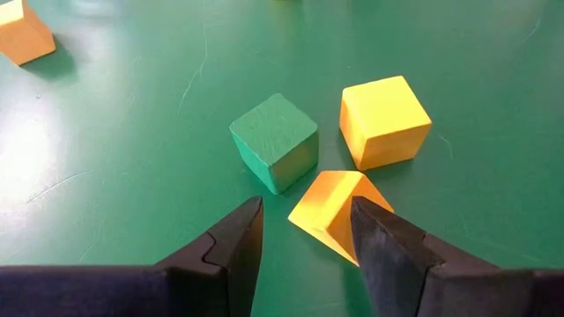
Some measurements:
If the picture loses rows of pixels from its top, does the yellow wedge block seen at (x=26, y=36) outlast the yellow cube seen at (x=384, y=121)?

no

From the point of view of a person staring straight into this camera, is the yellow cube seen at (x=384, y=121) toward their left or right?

left

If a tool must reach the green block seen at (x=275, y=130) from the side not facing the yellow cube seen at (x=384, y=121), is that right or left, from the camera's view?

left

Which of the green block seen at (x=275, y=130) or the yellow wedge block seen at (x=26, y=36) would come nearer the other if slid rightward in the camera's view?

the yellow wedge block

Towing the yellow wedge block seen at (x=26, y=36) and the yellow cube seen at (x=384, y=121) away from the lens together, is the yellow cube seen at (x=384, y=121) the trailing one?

yes

